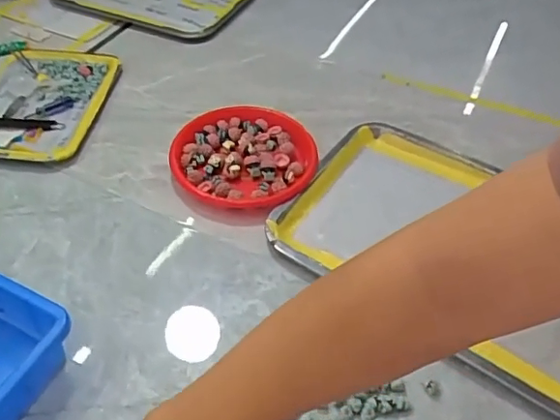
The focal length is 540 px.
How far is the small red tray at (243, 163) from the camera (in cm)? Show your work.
Opposite edges: (168, 157), (319, 157)
Physical size ~ 18.7 cm
Apparent size = 319 - 168 = 151 px
Depth = focal length * physical size / apparent size = 540 * 18.7 / 151 = 66.9 cm
